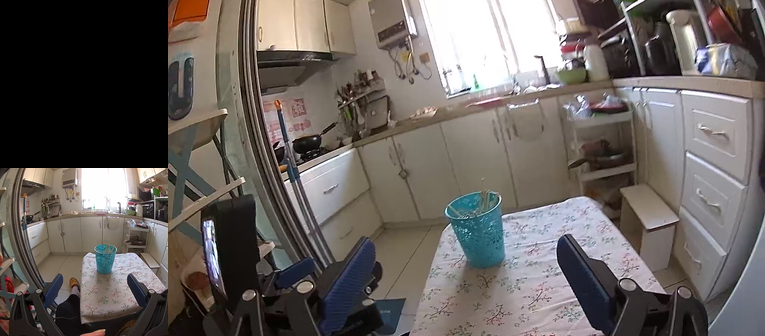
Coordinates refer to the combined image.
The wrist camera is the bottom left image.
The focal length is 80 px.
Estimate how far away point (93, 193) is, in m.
1.489
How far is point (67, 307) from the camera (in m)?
0.313
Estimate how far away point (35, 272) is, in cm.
41.8
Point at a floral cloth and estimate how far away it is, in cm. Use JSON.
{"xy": [115, 292], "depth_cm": 36.5}
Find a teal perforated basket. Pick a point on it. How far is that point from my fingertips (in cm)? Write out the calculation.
Where the fingertips would meet: pixel (94, 272), depth ≈ 13.1 cm
Teal perforated basket: pixel (105, 262), depth ≈ 44.5 cm
Ahead = object depth - fingertip depth = 44.5 - 13.1 = 31.4 cm
Right of the fingertips ≈ 6.3 cm
Down from the fingertips ≈ 2.4 cm
Straight-line distance = √(ahead² + right² + down²) = √(31.4² + 6.3² + 2.4²) = 32.1 cm
